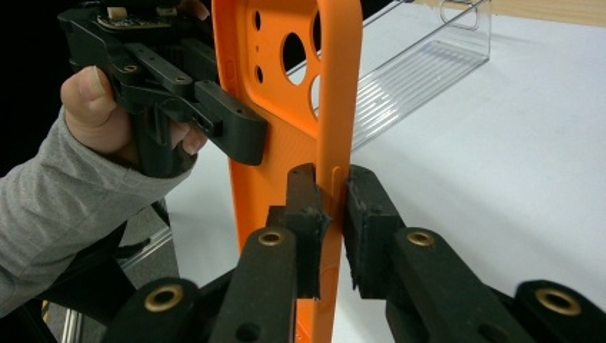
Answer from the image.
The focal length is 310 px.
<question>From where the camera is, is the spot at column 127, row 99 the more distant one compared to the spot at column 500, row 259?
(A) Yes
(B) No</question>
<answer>(B)</answer>
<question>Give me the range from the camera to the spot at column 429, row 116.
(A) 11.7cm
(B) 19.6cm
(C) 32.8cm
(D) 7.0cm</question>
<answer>(C)</answer>
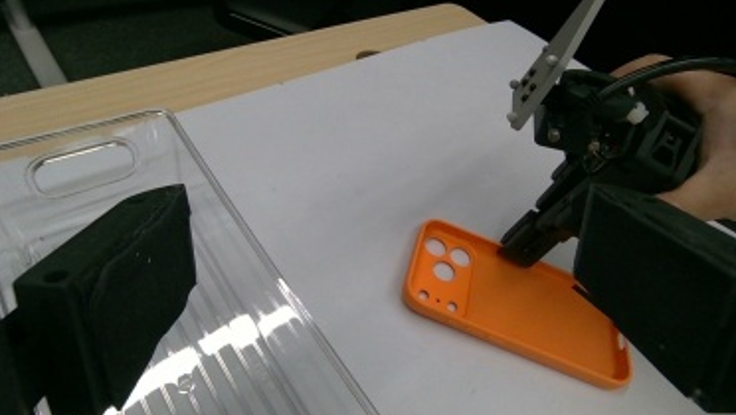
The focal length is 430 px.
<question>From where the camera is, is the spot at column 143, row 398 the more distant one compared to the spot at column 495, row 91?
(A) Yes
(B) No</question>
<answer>(B)</answer>
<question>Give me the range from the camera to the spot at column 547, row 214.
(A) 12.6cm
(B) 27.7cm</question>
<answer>(B)</answer>
